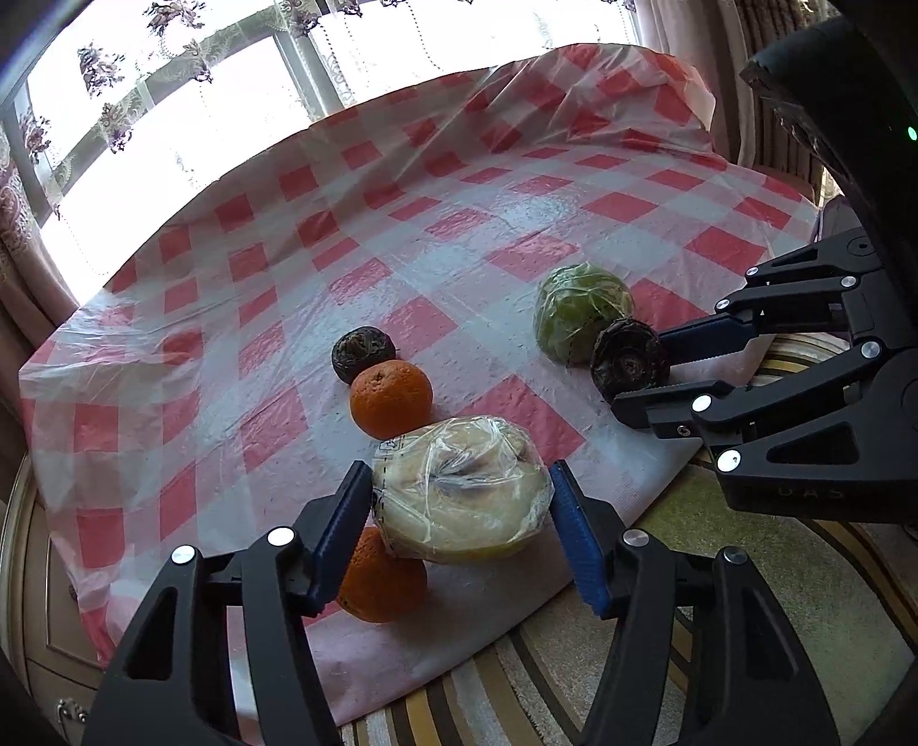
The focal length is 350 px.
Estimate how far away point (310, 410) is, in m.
0.21
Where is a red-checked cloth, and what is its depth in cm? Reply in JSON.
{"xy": [459, 229], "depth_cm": 31.9}
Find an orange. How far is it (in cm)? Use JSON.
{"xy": [381, 580], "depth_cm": 10.2}
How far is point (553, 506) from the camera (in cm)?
10.8
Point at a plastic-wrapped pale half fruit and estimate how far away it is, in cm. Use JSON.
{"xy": [459, 488], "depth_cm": 11.4}
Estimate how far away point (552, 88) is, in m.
0.41
